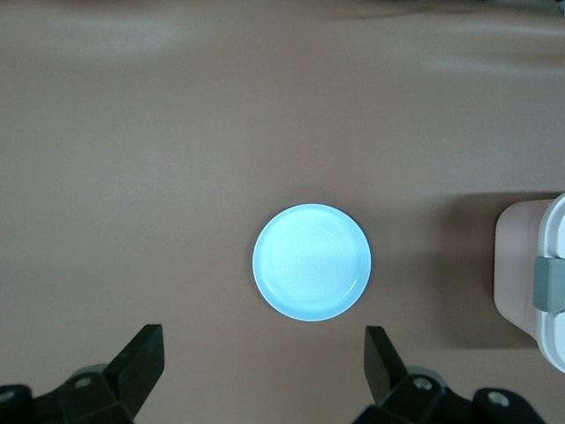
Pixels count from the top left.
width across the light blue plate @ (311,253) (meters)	0.185
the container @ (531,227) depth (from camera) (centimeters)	44.7
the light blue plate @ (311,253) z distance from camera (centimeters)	55.2
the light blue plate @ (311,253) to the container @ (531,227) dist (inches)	12.0
